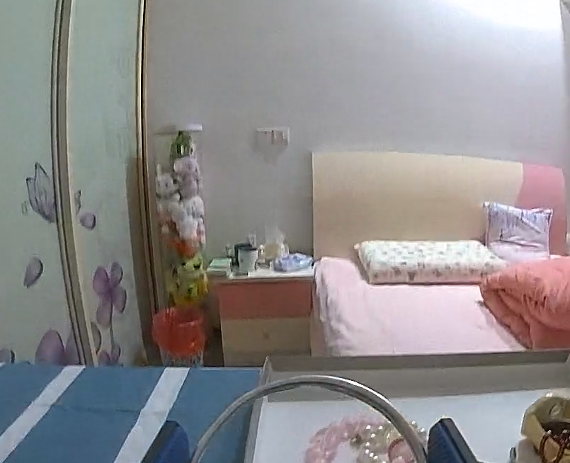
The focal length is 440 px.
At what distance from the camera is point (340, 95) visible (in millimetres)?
2217

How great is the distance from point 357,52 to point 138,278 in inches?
64.37

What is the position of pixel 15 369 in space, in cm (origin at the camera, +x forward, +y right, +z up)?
(44.3, -33.7, -15.1)

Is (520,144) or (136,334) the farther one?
(520,144)

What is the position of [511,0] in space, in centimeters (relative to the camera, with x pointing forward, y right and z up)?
(211.7, 130.2, 148.3)

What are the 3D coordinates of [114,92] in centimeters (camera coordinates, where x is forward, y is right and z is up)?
(186.2, -78.8, 67.8)

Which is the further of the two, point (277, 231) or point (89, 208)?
point (277, 231)

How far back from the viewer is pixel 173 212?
2.077 meters

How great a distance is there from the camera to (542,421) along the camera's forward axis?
0.273 m

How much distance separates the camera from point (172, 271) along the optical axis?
7.100 feet

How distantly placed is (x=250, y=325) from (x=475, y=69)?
6.076ft

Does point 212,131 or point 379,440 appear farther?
point 212,131

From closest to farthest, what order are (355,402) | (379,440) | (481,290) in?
(379,440)
(355,402)
(481,290)

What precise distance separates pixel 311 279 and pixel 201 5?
1620mm

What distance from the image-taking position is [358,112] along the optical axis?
222.8cm

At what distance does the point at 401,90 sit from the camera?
220.8 centimetres

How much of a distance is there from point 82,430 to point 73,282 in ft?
4.150

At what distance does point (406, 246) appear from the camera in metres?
2.059

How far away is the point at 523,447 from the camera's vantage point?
0.272m

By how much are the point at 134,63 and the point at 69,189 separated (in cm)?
101.1

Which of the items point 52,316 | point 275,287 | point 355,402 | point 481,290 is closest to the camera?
point 355,402

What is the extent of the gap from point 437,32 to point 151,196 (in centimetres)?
179.0

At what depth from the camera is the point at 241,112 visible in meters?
2.236
